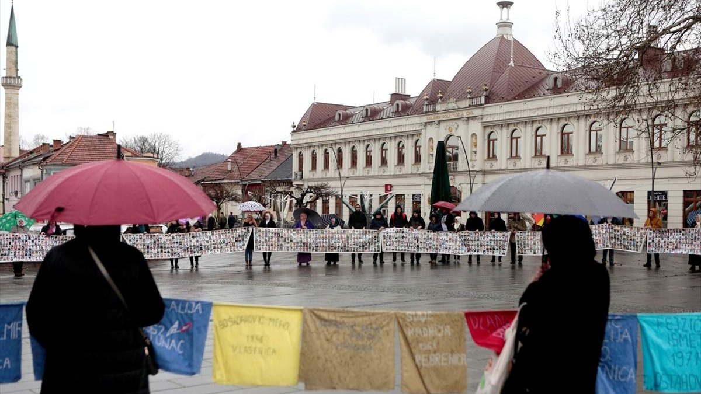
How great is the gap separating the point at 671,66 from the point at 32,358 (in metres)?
19.6

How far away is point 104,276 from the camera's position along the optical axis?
4.63m

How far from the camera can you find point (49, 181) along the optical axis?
5027 millimetres

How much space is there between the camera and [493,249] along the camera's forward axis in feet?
91.8

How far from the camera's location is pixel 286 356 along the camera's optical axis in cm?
609

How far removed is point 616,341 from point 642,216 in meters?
48.9

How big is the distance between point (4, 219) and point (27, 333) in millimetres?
16610

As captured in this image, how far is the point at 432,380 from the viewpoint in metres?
6.08

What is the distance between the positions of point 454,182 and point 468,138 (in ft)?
12.8

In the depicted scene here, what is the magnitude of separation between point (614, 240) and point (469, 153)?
38.1 meters

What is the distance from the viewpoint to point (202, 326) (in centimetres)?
611

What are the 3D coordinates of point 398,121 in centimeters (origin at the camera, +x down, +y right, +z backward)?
(-678, 429, -7188)

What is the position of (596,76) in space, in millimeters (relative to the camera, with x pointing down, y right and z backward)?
(-3002, 6143, -19922)

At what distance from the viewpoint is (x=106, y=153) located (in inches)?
2719

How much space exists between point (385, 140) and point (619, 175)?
25.4 m

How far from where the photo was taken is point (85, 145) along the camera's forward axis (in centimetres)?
6962

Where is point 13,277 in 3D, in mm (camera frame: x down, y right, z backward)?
(2245, -9377, -22234)

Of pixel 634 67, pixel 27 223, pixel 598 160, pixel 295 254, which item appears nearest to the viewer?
pixel 634 67

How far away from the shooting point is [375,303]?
48.2 feet

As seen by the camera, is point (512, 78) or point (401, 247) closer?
point (401, 247)

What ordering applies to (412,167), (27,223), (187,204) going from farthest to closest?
1. (412,167)
2. (27,223)
3. (187,204)

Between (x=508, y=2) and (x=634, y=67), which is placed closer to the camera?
(x=634, y=67)

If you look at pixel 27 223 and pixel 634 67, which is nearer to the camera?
pixel 634 67
